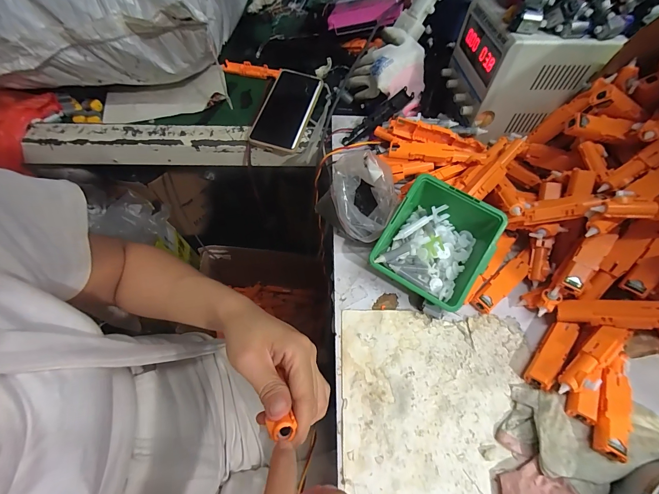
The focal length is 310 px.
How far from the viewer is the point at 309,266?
0.78 meters

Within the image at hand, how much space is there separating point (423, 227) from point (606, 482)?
28.5 cm

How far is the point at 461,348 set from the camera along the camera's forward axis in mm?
343

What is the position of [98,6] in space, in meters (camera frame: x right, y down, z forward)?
(-0.282, -0.293, 0.378)

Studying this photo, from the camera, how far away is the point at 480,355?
34.0cm

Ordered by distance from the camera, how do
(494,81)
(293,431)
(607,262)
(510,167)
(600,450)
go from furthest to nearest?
(510,167), (494,81), (607,262), (600,450), (293,431)

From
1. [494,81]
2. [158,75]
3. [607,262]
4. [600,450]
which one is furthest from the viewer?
[158,75]

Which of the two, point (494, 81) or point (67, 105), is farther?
point (67, 105)

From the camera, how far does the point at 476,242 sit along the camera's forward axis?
37.2 centimetres

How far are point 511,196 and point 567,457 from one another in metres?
0.26

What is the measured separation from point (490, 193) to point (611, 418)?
0.816 ft

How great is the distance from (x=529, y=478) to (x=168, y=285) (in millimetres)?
390

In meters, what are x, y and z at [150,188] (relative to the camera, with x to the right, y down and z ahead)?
(-0.490, -0.159, 0.850)

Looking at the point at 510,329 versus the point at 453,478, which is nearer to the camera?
the point at 453,478

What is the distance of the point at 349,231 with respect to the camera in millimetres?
365

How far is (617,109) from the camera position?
32.9 centimetres

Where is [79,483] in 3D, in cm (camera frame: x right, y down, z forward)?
(-16.6, 15.7, 20.6)

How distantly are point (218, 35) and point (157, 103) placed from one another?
15.5 cm

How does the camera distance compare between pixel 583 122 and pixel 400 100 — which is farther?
pixel 400 100

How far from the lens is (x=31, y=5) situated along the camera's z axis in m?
0.38

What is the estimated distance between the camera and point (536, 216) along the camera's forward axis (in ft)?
1.12

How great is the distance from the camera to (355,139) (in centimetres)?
45.6

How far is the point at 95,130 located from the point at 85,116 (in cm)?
3.6
